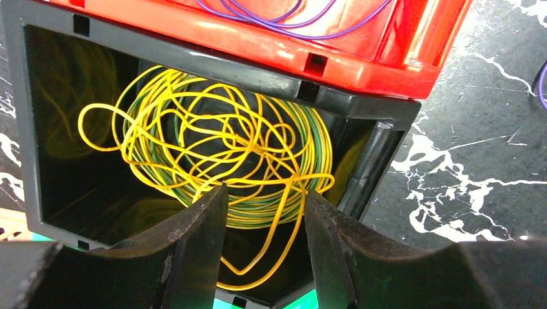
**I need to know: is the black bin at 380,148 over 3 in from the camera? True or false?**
True

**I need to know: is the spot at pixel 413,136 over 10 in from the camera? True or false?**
False

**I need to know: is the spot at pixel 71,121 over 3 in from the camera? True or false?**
True

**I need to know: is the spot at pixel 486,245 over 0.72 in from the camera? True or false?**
True

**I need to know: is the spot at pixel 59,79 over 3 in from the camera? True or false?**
True

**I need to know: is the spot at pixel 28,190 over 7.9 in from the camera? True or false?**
False

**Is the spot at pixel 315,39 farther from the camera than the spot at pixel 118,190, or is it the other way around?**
The spot at pixel 118,190

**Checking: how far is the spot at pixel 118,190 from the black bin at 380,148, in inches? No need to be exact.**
7 in

